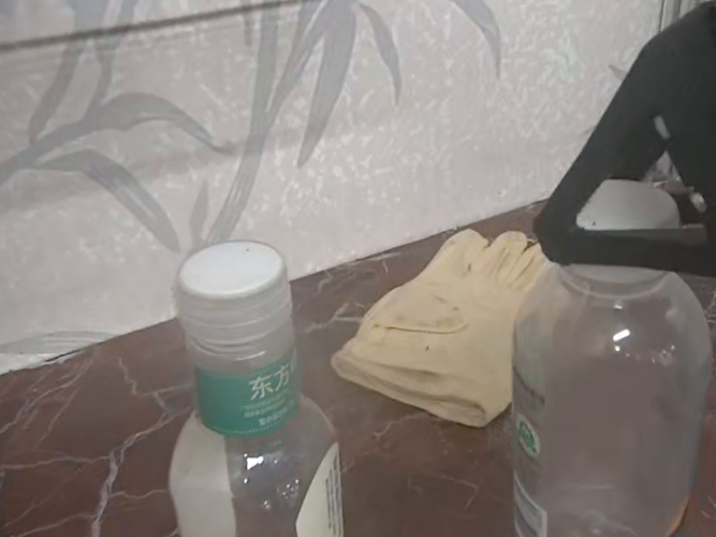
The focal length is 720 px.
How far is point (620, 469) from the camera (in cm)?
27.3
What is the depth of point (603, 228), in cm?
23.7
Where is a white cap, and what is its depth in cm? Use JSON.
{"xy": [234, 305], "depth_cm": 24.9}
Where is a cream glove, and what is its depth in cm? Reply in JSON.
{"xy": [427, 349], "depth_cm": 55.9}
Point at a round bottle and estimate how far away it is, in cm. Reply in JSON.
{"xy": [613, 332], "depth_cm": 25.3}
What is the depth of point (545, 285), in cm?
26.8
